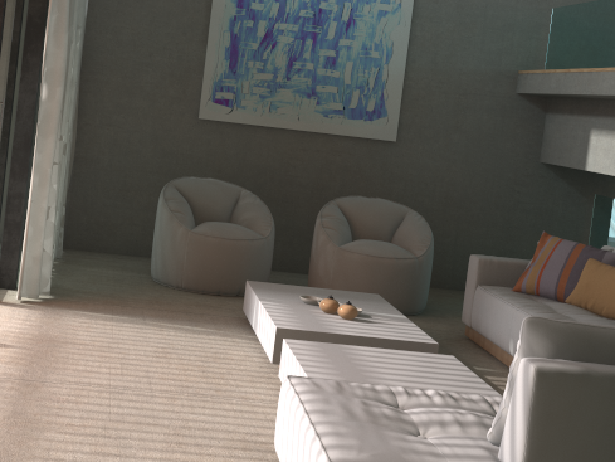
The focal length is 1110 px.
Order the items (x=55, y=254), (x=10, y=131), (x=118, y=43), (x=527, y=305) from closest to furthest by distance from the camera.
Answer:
(x=527, y=305) → (x=10, y=131) → (x=55, y=254) → (x=118, y=43)

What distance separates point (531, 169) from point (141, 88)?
3481 millimetres

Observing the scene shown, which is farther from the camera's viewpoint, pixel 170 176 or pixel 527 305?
pixel 170 176

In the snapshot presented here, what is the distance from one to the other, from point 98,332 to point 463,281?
172 inches

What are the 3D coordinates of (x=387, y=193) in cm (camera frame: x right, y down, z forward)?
(69, -33, 975)

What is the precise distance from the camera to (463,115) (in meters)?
9.77

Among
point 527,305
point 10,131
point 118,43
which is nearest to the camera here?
point 527,305

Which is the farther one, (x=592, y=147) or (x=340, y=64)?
(x=340, y=64)

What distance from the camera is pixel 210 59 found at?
30.6 ft

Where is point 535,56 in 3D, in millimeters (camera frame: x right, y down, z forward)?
(1977, -1530, 9803)

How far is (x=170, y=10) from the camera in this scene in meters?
9.23

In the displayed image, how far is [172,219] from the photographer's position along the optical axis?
8166 millimetres

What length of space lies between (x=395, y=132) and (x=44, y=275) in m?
3.68

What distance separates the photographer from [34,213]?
275 inches

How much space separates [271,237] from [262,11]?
83.6 inches

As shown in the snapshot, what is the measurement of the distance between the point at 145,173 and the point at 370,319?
3.38 meters

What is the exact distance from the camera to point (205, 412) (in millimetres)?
5159

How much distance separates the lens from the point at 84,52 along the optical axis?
30.1ft

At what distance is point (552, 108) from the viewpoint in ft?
32.0

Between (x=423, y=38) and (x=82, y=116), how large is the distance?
9.86 ft

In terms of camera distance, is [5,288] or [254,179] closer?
[5,288]

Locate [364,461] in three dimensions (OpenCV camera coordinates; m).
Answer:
(0.17, 0.71, 3.53)

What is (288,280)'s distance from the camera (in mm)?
9287
